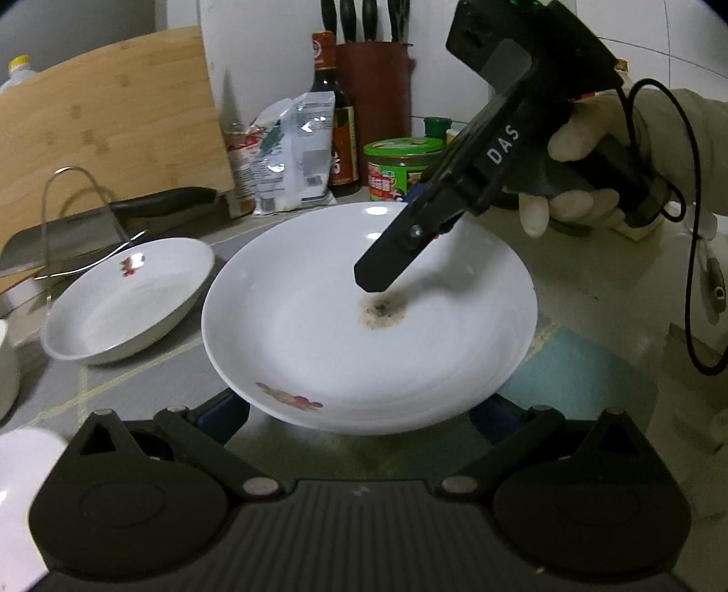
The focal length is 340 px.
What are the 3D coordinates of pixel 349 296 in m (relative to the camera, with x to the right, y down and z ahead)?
(-0.006, -0.005, 0.204)

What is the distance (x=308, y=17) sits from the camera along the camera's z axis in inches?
15.55

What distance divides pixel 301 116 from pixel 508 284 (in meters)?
0.348

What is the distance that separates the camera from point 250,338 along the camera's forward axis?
0.168 m

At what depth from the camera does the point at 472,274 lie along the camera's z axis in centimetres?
18.3

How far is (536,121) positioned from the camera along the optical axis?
11.4cm

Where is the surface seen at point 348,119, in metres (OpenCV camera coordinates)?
(-0.016, -0.249, 0.408)

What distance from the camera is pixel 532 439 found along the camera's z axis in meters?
0.075

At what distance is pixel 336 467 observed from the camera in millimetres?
151

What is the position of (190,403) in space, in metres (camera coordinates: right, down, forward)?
(-0.105, 0.061, 0.185)

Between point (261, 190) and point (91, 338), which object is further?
point (261, 190)

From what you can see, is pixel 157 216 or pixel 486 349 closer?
pixel 486 349

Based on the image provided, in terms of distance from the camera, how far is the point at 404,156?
367mm

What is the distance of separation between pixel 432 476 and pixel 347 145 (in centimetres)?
41.6

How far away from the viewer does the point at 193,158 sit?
1.121ft

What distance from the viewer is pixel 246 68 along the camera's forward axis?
1.310ft

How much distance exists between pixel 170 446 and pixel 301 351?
100 millimetres

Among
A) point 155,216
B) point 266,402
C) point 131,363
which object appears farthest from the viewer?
point 155,216

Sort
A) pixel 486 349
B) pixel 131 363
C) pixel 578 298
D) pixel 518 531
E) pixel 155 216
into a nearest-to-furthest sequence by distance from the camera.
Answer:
1. pixel 518 531
2. pixel 486 349
3. pixel 131 363
4. pixel 578 298
5. pixel 155 216

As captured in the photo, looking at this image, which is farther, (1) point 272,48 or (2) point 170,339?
(1) point 272,48

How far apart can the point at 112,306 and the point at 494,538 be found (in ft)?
1.147

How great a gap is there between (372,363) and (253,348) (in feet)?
0.199

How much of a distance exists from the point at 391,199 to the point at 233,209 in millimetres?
208
